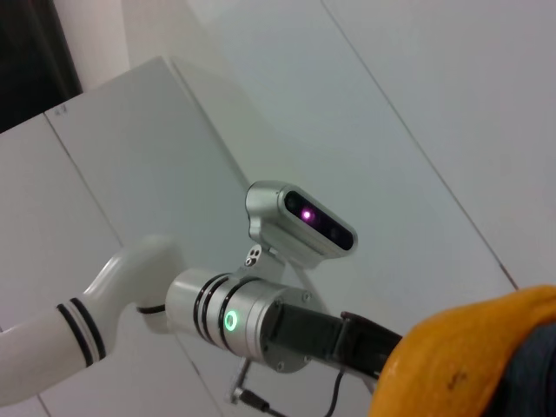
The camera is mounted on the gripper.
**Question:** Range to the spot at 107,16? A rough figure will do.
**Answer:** I'd estimate 2.06 m.

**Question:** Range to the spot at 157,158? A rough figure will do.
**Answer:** I'd estimate 1.59 m.

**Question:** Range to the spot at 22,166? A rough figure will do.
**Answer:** I'd estimate 1.55 m.

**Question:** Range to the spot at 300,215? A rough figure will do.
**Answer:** I'd estimate 0.41 m.

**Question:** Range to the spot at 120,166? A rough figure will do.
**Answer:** I'd estimate 1.58 m.

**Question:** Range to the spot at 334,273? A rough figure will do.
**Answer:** I'd estimate 1.18 m.

